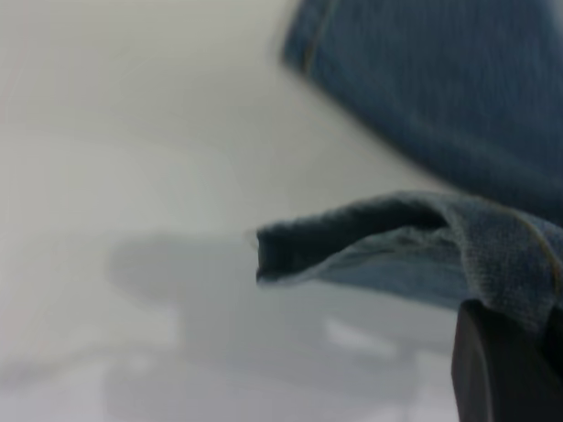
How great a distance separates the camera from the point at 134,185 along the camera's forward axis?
28.9cm

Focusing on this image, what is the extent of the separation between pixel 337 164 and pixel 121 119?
11.6 cm

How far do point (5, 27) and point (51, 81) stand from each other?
3.8cm

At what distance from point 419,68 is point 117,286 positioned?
192mm

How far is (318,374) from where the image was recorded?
28.4cm

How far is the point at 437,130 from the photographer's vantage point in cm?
29.4

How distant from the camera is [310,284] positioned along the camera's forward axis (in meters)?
0.292

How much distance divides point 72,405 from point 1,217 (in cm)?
9.8

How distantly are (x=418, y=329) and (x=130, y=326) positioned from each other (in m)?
0.147

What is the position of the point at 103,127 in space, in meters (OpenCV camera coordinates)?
(-0.091, -0.043, 0.292)

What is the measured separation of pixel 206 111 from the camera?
30.0cm

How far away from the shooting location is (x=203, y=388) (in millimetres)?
276

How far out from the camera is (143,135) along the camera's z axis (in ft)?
0.964

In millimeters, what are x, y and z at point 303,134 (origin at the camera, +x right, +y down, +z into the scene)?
(12, -42, 304)

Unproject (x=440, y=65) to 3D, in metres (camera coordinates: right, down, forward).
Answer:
(0.084, -0.077, 0.298)

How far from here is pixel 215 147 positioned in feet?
0.974

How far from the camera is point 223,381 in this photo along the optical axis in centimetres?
27.8

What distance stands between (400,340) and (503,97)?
0.452 ft
